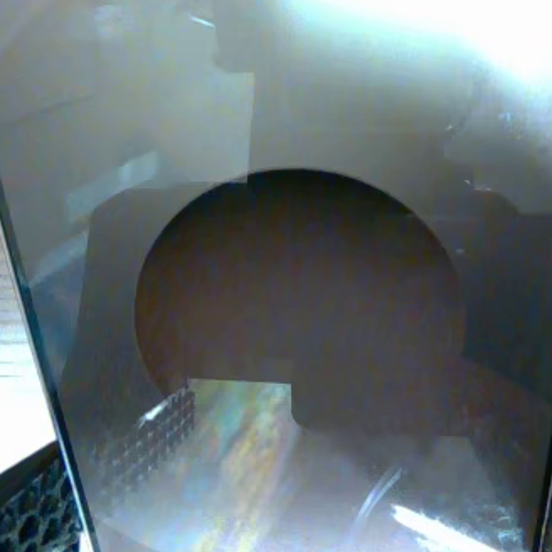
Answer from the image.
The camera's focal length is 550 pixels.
Give the distance from the end effector fingertips to the phone. Report lengths in mm. Roughly is fine. 57 mm
